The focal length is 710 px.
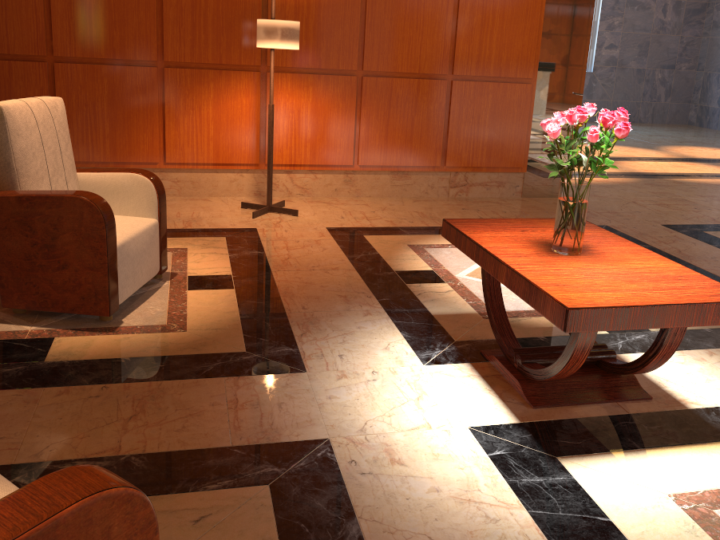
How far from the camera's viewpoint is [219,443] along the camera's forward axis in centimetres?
238

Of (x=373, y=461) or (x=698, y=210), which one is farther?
(x=698, y=210)

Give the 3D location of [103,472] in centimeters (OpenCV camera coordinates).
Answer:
(-43, 34, 121)

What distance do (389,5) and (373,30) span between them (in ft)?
0.77

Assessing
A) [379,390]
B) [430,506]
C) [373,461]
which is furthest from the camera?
[379,390]

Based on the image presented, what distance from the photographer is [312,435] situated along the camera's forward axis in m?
2.45

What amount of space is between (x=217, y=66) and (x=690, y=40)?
1253 centimetres

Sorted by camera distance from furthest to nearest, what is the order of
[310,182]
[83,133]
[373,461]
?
[310,182]
[83,133]
[373,461]

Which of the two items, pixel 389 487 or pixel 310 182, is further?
pixel 310 182

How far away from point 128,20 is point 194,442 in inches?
158

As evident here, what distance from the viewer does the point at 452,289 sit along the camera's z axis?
399 cm

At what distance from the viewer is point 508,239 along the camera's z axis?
9.80 feet

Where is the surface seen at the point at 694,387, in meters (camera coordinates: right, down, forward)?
(1.39, 0.49, 2.95)

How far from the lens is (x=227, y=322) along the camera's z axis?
132 inches

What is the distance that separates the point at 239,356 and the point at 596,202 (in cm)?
452

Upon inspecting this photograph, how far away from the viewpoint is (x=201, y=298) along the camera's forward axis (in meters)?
3.64

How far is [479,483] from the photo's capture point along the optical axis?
2235mm

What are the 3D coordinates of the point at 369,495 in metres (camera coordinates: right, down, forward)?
(0.03, 0.67, 2.15)

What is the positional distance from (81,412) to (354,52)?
4.08m

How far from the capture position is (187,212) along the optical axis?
5.36m

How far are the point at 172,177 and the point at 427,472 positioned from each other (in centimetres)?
418

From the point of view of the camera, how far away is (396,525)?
203cm

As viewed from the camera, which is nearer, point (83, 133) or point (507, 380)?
point (507, 380)
